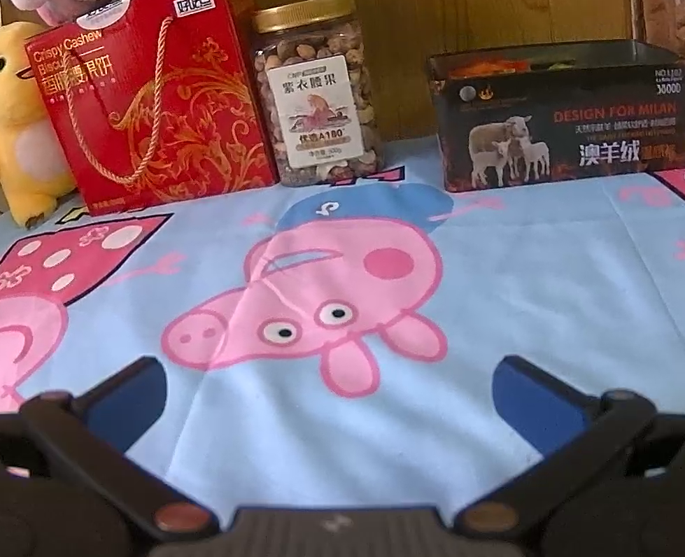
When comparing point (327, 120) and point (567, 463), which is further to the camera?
point (327, 120)

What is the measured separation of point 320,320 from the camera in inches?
10.87

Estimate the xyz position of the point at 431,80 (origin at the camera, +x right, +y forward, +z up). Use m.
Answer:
(0.063, 0.345, 0.139)

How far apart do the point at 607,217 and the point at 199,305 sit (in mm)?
259

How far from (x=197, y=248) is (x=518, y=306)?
231mm

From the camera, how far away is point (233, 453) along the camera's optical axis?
0.697 feet

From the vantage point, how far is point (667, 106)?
30.7cm

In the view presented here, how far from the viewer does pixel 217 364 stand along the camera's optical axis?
0.858 ft

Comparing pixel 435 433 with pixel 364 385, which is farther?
pixel 364 385

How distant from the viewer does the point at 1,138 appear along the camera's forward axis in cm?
44.8

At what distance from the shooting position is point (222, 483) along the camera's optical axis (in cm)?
20.1

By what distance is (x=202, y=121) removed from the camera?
42.0 cm

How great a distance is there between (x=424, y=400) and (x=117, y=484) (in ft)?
0.538

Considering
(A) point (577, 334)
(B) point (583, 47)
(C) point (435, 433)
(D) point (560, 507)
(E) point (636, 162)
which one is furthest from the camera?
(B) point (583, 47)

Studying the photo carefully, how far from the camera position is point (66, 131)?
430 mm

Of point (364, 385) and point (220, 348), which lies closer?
point (364, 385)

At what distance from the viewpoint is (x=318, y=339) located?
0.264 m

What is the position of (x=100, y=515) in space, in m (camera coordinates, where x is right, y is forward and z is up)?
(-0.032, 0.060, -0.033)

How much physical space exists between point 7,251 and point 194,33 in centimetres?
29.9

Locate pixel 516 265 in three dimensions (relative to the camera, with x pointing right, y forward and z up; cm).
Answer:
(9.7, 28.0, 0.6)

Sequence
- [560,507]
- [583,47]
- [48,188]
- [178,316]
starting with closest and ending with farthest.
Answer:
[560,507] < [178,316] < [583,47] < [48,188]

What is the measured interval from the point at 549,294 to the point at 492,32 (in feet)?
1.114

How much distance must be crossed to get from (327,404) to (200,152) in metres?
0.294
